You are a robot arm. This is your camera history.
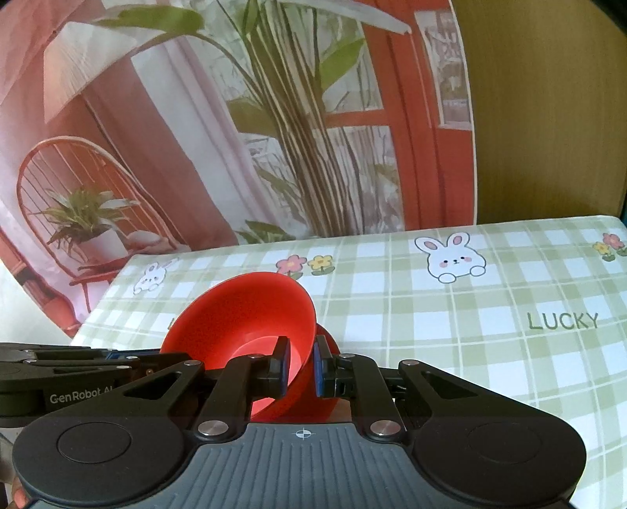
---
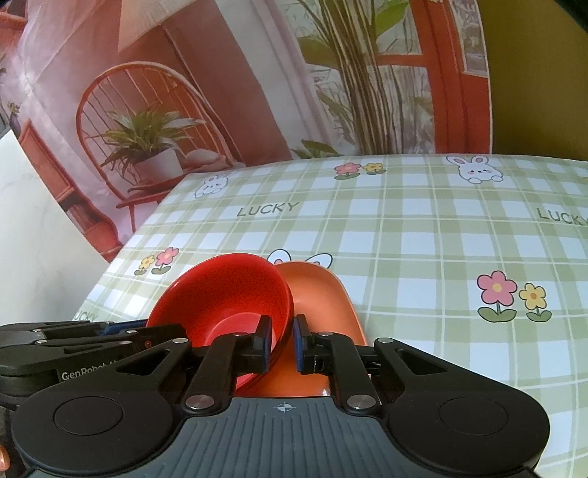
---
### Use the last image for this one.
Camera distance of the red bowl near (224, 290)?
21.7 cm

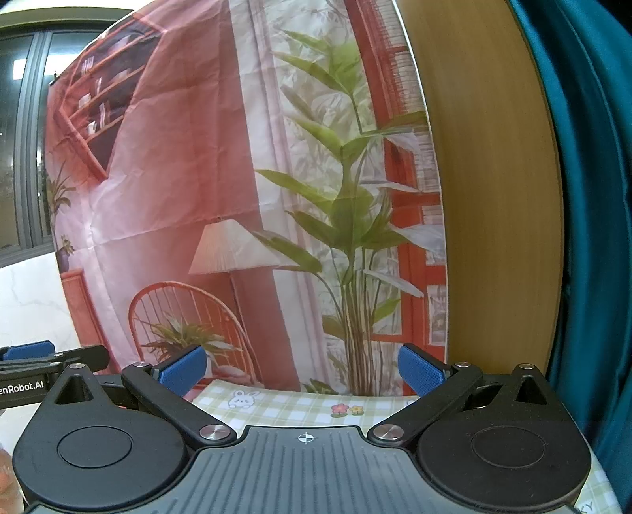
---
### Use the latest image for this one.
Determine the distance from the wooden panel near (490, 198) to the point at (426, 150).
18.0 cm

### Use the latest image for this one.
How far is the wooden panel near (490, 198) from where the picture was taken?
54.4 cm

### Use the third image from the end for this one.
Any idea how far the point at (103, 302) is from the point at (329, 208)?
45.0 cm

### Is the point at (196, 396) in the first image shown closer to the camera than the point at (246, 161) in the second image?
yes

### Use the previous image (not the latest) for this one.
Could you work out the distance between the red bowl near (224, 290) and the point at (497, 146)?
50.1 cm

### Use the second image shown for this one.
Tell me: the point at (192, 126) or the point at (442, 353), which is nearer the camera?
the point at (442, 353)

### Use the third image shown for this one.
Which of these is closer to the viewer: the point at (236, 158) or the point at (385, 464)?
the point at (385, 464)

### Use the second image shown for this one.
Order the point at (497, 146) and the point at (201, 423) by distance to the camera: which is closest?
the point at (201, 423)

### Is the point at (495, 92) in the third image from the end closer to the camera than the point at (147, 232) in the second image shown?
yes

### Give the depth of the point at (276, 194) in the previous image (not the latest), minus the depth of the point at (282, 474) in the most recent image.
37.4 cm

